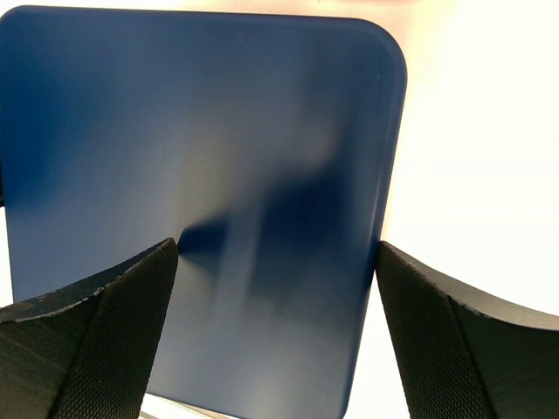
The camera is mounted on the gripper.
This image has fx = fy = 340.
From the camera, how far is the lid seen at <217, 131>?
0.139 m
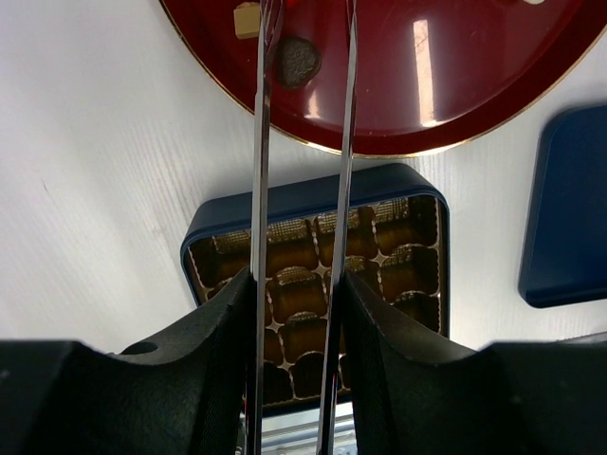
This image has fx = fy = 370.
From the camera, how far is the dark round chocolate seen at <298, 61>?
0.234 m
